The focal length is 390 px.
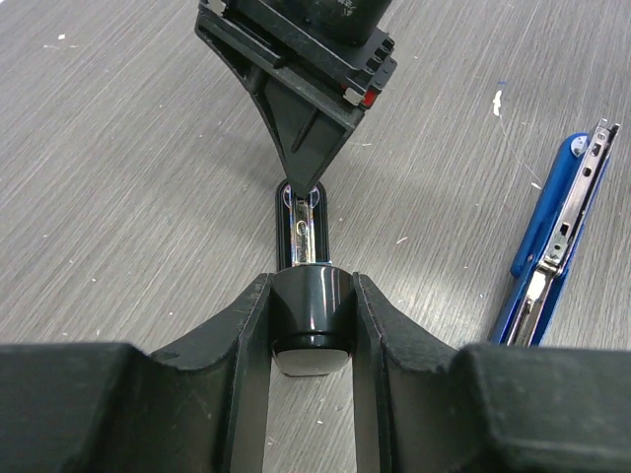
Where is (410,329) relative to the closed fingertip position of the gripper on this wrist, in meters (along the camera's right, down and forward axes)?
(0.025, 0.005, -0.058)

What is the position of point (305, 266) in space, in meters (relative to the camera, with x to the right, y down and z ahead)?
(-0.004, 0.010, 0.136)

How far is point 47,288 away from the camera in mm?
296

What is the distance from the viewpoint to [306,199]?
30.0 cm

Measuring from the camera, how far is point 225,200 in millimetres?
323

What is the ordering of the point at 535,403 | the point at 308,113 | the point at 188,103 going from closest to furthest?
the point at 535,403 < the point at 308,113 < the point at 188,103

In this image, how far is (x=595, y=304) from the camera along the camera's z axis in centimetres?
27.5

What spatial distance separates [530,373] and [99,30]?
521 millimetres

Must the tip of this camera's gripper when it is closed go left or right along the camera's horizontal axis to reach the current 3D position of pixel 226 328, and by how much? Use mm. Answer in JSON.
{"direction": "left", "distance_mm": 19}

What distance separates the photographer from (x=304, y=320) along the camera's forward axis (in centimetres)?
12.8

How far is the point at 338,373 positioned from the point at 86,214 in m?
0.244

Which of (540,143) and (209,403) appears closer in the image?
(209,403)

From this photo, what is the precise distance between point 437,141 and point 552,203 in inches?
4.15

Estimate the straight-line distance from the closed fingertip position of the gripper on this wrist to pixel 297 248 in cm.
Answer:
13.9

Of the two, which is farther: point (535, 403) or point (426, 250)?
point (426, 250)

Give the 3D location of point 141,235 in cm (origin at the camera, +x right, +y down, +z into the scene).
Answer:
(-14.1, -0.3, 31.2)

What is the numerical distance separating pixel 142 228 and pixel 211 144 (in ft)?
0.315

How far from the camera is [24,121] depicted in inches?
14.46

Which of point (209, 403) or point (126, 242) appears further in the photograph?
point (126, 242)

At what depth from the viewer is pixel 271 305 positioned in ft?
0.451

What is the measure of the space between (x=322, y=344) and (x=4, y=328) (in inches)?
11.14

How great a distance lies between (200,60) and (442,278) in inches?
12.50

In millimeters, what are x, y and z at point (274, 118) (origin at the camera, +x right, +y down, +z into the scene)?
(-25, -72, 234)

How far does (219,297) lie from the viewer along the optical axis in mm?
288

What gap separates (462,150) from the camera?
335mm

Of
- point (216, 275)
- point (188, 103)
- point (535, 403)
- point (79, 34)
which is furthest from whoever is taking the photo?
point (79, 34)

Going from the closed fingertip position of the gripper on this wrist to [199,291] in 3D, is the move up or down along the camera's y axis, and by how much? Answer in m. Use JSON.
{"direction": "down", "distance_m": 0.023}
